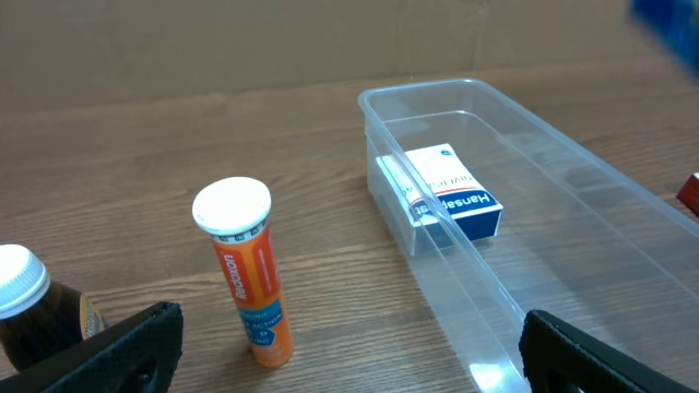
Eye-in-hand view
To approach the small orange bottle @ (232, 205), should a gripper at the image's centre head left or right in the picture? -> Left
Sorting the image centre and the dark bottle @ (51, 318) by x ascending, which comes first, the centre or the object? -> The object
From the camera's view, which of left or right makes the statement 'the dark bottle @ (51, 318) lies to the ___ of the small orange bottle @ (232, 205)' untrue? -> Right
